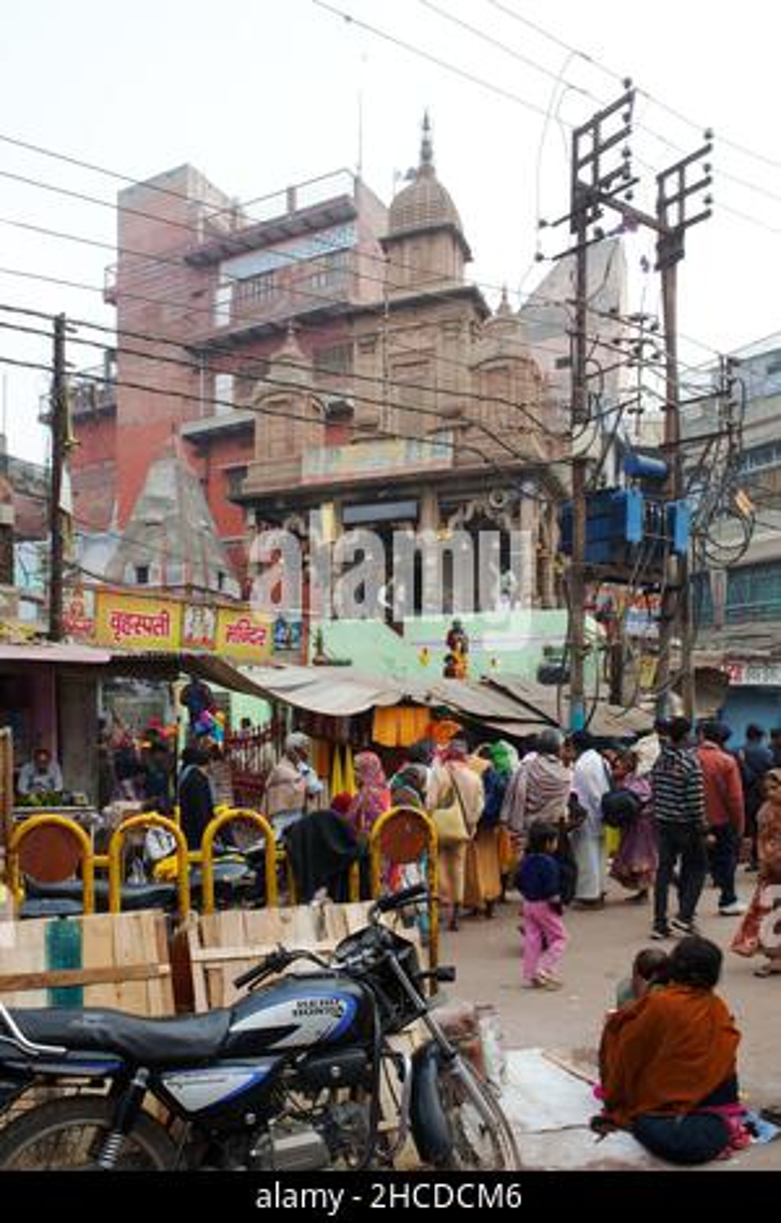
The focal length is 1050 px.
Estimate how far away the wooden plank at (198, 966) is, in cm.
434.0
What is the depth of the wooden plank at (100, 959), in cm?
432.2
